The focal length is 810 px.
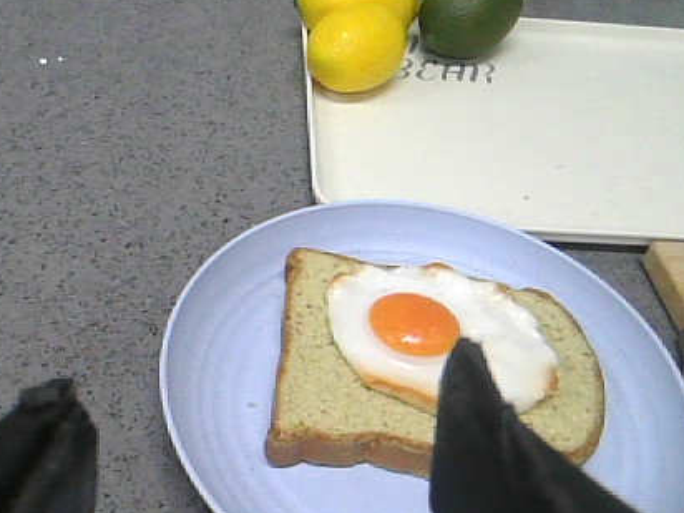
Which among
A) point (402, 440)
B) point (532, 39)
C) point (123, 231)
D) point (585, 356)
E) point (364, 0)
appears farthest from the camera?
point (532, 39)

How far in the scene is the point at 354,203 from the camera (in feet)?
1.397

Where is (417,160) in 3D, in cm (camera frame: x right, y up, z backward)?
(4.7, 6.1, -51.9)

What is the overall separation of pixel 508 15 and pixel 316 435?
1.259ft

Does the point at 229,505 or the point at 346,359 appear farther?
the point at 346,359

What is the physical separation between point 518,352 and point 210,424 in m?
0.136

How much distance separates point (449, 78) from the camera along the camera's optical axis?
23.63 inches

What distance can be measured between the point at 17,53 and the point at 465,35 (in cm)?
31.7

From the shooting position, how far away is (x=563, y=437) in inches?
13.40

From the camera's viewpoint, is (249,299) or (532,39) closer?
(249,299)

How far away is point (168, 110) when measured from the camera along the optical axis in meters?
0.526

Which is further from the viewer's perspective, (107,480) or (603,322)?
(603,322)

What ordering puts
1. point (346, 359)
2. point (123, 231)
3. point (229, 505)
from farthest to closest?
1. point (123, 231)
2. point (346, 359)
3. point (229, 505)

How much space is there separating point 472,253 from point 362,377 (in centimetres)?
11.8

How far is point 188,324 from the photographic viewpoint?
14.07 inches

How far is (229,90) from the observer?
55.4 cm

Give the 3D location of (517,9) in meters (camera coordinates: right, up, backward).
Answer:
(0.125, 0.178, -0.601)

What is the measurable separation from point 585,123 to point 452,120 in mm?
93

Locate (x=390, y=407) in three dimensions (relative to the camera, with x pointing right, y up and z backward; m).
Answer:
(0.020, -0.062, -0.338)

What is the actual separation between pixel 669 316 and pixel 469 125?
0.186 meters

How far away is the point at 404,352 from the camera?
34.9 cm

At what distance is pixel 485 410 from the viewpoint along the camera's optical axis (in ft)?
0.352

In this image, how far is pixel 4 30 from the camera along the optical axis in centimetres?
57.8
